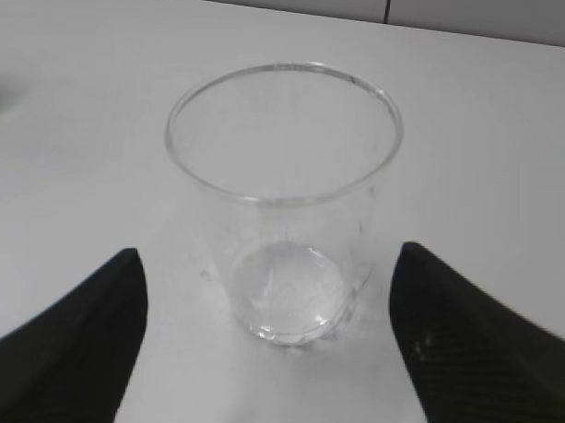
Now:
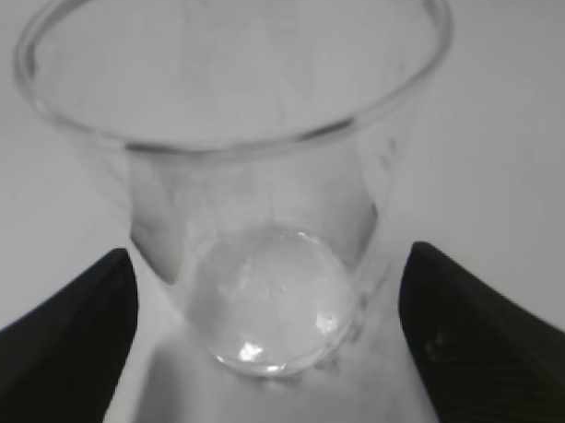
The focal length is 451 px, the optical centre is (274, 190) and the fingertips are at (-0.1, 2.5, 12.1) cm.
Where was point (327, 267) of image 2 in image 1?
[327, 272]
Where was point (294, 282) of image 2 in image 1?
[304, 282]
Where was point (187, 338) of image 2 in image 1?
[228, 315]
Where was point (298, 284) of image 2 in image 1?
[306, 283]
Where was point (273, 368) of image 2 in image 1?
[291, 338]
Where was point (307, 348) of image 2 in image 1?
[315, 326]
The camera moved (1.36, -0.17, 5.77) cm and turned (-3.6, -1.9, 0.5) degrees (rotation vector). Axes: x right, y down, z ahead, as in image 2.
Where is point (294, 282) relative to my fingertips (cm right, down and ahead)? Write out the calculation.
In image 1: (304, 282)
Lens distortion: small
Corrected for the turn = (304, 282) rotated by (3.6, 1.9, -0.5) degrees = (319, 253)
Disparity in y = 253 - 282 = -29 px
Pixels from centre = 253 - 190 = 63 px
Depth = (focal length × move down - pixels from centre × move ahead) / disparity = (451 × (-0.17) - 63 × 5.77) / (-29) = (-76.67 - 363.51) / (-29) = -440.18 / (-29) = 15.2 cm
Right of the camera = (x - centre x) × depth / focal length = (294 - 274) × 15.2 / 451 = 0.7 cm
Down from the camera = (y - centre y) × depth / focal length = (282 - 190) × 15.2 / 451 = 3.1 cm
Offset = (right, down, depth) - fingertips = (0.7, 3.1, 15.2) - (-0.1, 2.5, 12.1) = (0.8, 0.6, 3.1) cm
Would closing now pinch that exact spot? no
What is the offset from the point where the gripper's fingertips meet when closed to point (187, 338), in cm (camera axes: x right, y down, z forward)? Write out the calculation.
In image 1: (228, 315)
Lens distortion: small
Corrected for the turn = (228, 315) rotated by (3.6, 1.9, -0.5) degrees = (245, 285)
Disparity in x = 245 - 187 = 58 px
Pixels from centre = 245 - 274 = -29 px
Depth = (focal length × move right - pixels from centre × move ahead) / disparity = (451 × 1.36 - (-29) × 5.77) / 58 = (613.36 - (-167.33)) / 58 = 780.69 / 58 = 13.5 cm
Right of the camera = (x - centre x) × depth / focal length = (187 - 274) × 13.5 / 451 = -2.6 cm
Down from the camera = (y - centre y) × depth / focal length = (338 - 190) × 13.5 / 451 = 4.4 cm
Offset = (right, down, depth) - fingertips = (-2.6, 4.4, 13.5) - (-0.1, 2.5, 12.1) = (-2.5, 1.9, 1.4) cm
Would closing now pinch that exact spot? no
